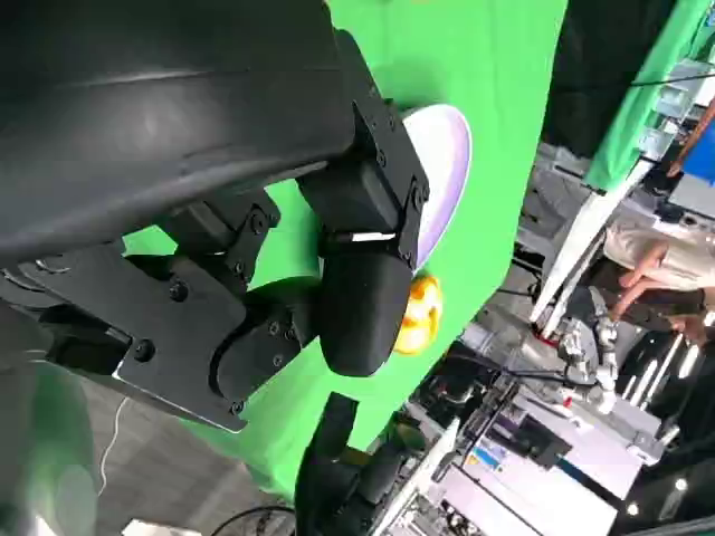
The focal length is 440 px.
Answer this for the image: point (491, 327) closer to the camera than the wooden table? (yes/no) This photo doesn't show any wooden table.
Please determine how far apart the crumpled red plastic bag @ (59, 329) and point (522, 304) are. I can't see the crumpled red plastic bag here.
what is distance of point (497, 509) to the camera 4.13 metres
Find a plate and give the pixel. (445, 155)
